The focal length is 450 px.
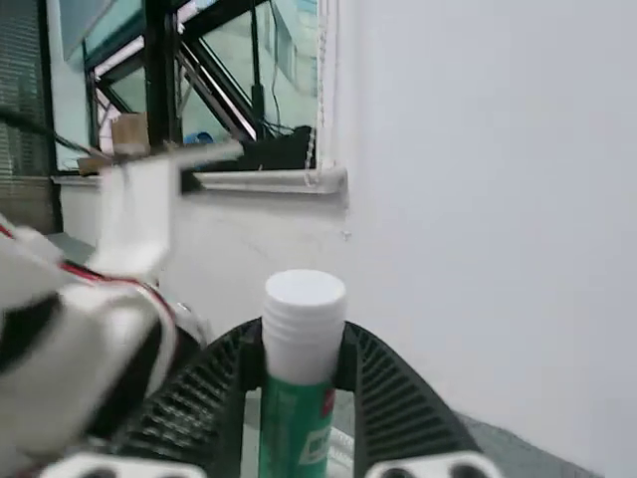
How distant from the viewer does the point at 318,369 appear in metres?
0.12

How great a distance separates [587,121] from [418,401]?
0.39 m

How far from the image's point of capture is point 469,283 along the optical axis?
0.51m

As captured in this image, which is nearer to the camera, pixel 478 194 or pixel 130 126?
pixel 478 194

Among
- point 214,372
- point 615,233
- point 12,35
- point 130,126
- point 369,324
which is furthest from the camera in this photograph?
point 12,35

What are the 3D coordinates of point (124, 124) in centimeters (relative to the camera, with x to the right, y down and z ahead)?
(-69.4, -39.3, 154.5)

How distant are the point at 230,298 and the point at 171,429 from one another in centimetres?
85.9

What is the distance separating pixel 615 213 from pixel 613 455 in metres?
0.22

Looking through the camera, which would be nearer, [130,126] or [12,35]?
[130,126]

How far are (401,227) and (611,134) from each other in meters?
0.25

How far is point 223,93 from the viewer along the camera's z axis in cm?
122.5

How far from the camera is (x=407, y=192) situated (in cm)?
55.1

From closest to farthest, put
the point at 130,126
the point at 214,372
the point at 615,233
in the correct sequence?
the point at 214,372, the point at 615,233, the point at 130,126

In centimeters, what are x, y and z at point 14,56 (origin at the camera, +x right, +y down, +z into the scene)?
(-158.7, -93.0, 226.2)

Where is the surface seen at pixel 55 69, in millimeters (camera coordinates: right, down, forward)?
(-1402, -878, 2314)

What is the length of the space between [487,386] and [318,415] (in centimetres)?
43.9

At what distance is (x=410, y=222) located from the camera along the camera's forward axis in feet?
1.83

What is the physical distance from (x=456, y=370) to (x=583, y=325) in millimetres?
161

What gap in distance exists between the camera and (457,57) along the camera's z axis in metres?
0.48

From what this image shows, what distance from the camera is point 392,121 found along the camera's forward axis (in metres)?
0.55

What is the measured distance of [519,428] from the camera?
0.47 m

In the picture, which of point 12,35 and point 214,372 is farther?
point 12,35

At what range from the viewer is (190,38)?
4.329 ft
